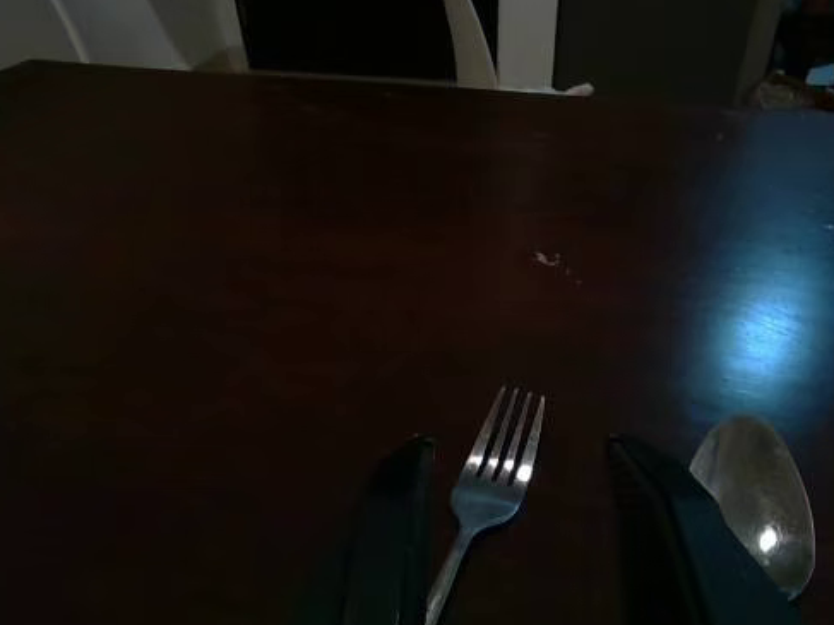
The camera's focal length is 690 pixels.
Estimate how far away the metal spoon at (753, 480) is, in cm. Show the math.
Actual size ≈ 5.6 cm
Endpoints: (716, 425), (812, 567)
Apparent size = √((812 - 716)² + (567 - 425)²) = 171 px
Distance from the camera = focal length × actual size / apparent size = 690 × 5.6 / 171 = 22.6 cm
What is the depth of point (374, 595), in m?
0.074
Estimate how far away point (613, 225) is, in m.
0.414
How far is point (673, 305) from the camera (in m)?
0.343
